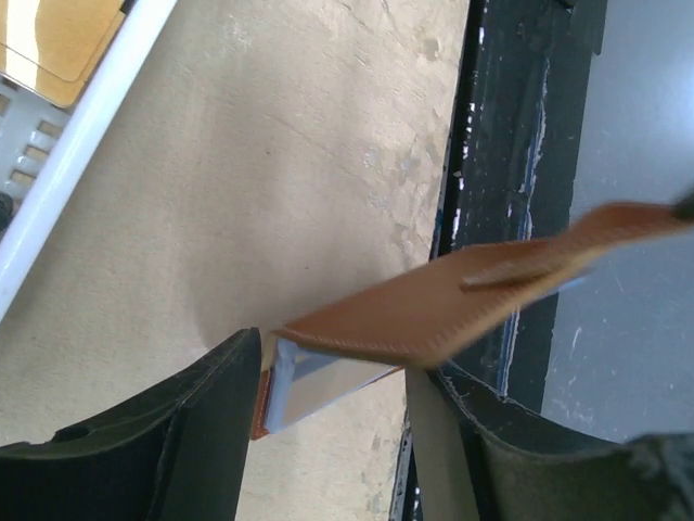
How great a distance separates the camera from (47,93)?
0.448 feet

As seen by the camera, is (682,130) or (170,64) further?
(682,130)

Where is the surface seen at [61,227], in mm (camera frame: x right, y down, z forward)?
(-103, -12, 168)

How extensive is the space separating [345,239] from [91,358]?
0.123 meters

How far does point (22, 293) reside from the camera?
16.3cm

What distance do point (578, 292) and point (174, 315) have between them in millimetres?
293

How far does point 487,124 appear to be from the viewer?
285 millimetres

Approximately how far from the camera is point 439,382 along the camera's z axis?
98 millimetres

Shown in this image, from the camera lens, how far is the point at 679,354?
1.519 feet

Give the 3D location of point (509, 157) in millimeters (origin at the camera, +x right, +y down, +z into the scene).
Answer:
(105, -66, 298)

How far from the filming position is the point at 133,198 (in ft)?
0.594

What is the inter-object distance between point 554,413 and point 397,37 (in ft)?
0.928

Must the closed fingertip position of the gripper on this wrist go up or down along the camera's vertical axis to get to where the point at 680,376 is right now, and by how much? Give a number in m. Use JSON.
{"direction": "down", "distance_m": 0.094}

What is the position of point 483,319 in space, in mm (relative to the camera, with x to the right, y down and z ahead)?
(31, 14, 107)

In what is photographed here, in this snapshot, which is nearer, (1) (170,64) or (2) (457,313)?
(2) (457,313)

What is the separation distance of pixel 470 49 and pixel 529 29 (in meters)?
0.055

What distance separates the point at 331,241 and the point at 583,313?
23.3 centimetres

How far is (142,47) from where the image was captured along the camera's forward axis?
141 millimetres

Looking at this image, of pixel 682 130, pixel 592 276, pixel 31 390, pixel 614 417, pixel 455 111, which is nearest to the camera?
pixel 31 390

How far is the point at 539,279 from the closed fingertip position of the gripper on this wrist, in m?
0.066

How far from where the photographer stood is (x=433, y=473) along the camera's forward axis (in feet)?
0.290

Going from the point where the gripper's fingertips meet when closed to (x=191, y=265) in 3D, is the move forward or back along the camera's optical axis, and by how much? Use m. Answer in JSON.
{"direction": "forward", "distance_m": 0.047}

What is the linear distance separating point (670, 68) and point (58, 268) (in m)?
0.493

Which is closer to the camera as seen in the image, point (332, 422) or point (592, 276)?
point (332, 422)

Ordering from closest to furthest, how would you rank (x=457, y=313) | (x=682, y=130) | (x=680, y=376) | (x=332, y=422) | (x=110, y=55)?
(x=457, y=313) → (x=110, y=55) → (x=332, y=422) → (x=682, y=130) → (x=680, y=376)

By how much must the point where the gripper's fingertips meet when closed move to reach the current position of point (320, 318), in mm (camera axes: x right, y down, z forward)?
(-4, -6, 7)

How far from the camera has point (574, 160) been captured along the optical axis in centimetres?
33.3
